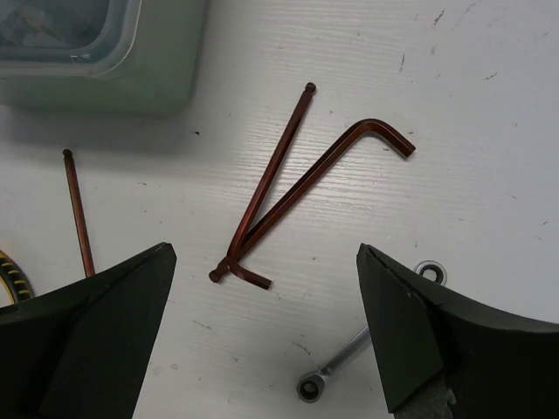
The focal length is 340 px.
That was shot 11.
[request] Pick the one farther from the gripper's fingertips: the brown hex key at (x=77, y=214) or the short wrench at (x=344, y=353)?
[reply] brown hex key
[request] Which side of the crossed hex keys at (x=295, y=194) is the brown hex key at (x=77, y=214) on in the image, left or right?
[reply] left
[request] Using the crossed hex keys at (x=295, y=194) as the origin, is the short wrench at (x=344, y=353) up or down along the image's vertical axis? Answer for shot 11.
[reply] down
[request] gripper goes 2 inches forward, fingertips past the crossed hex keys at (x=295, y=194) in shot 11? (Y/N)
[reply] N
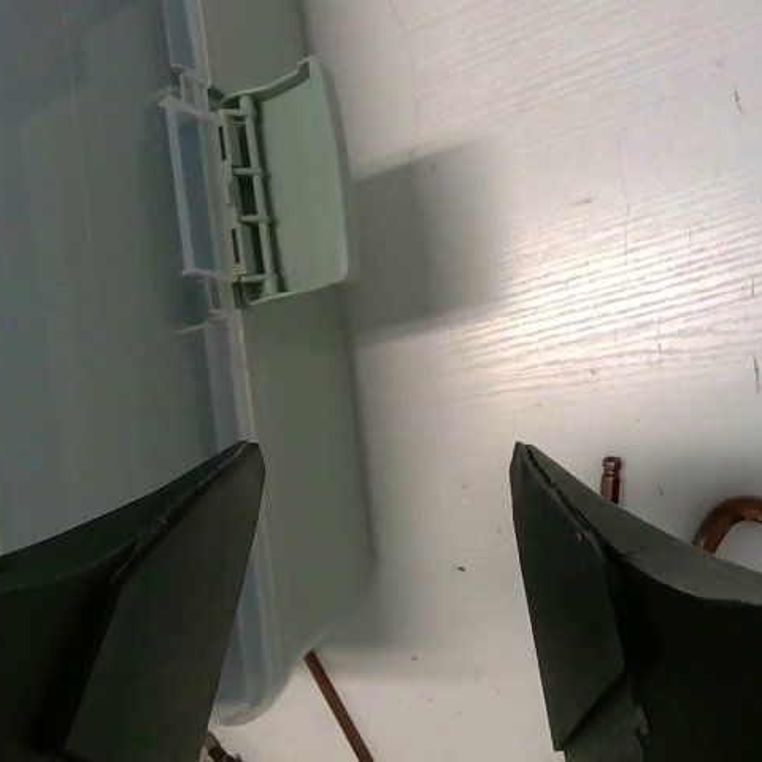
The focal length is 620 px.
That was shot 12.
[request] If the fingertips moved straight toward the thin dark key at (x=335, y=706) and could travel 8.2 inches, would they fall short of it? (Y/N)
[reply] Y
